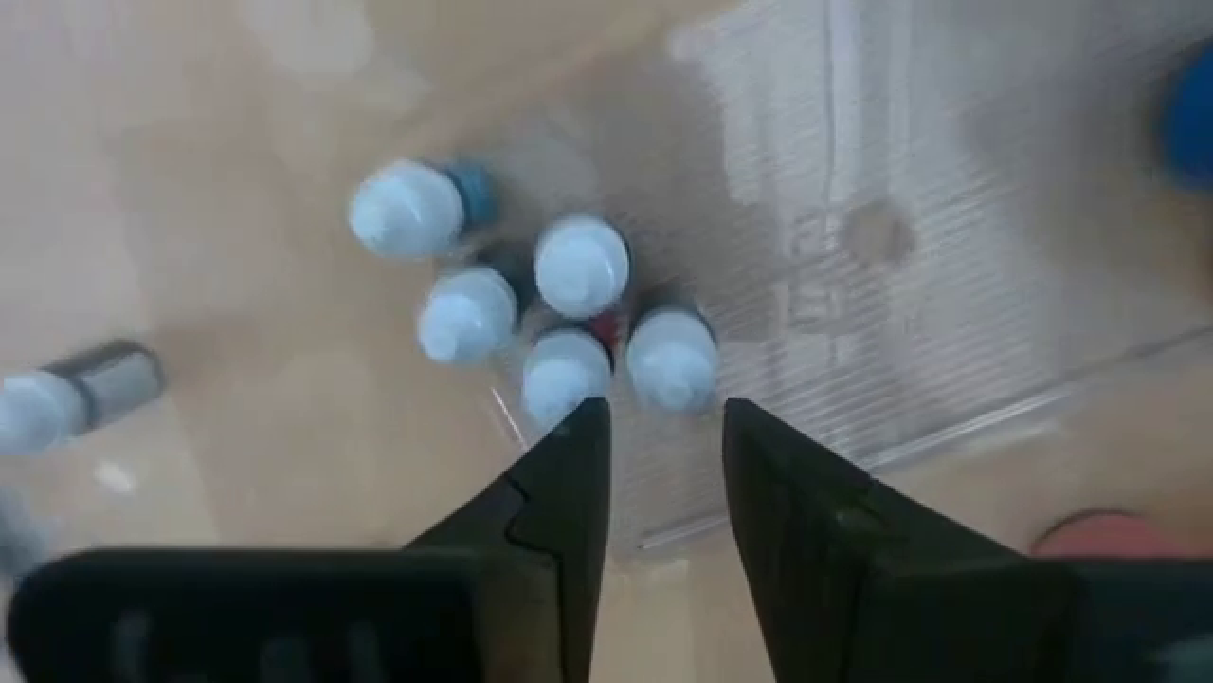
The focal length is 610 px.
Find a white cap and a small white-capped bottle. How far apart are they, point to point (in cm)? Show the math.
White cap: at (582, 264), depth ~ 11.0 cm
Small white-capped bottle: at (671, 357), depth ~ 11.3 cm
Offset in the image plane ~ 2.3 cm
Depth offset = 11.3 - 11.0 = 0.3 cm
Total distance = sqrt(offset in the image plane**2 + depth offset**2) = sqrt(2.3**2 + 0.3**2) = 2.3 cm
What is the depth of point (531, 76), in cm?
13.7
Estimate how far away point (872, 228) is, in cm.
14.2
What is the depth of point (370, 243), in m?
0.108
